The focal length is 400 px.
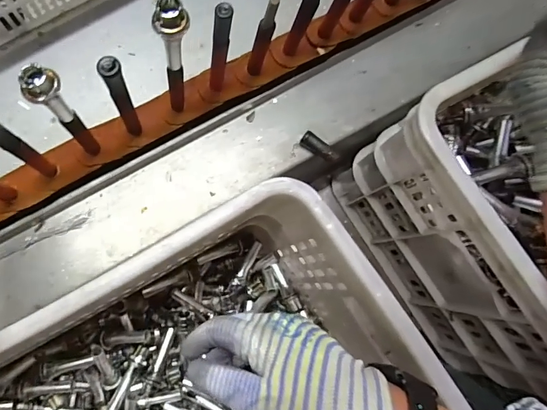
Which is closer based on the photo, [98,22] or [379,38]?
[98,22]

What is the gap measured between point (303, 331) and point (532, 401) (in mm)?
180

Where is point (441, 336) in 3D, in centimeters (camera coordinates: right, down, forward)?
(22.9, 18.2, 63.7)

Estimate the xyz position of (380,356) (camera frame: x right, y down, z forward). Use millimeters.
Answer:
(96, 141, 418)

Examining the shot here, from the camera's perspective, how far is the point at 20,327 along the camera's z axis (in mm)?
299

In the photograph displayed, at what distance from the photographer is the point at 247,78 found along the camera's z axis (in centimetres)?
47.3

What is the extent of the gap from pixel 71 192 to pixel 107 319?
179mm

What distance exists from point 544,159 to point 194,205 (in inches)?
13.08

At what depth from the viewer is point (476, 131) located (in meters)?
0.517

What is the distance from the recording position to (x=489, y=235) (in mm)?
396

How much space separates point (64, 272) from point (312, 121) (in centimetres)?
34.2

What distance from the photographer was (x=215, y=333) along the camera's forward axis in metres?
0.305

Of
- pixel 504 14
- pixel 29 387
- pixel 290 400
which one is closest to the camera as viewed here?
pixel 290 400

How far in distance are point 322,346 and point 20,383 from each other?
1.345 feet

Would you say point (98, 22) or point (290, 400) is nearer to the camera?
point (290, 400)

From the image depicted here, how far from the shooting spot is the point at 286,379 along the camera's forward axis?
278 millimetres

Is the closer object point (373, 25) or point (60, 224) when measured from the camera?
point (60, 224)

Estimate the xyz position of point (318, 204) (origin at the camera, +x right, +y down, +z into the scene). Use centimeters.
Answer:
(3.6, -0.2, 36.3)

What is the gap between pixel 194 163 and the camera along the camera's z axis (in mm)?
459

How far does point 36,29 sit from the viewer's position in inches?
18.14

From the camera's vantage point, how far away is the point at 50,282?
405 millimetres

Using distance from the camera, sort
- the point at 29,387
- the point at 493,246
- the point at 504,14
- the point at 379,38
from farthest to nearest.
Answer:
the point at 504,14
the point at 379,38
the point at 29,387
the point at 493,246

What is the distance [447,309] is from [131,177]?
427 mm
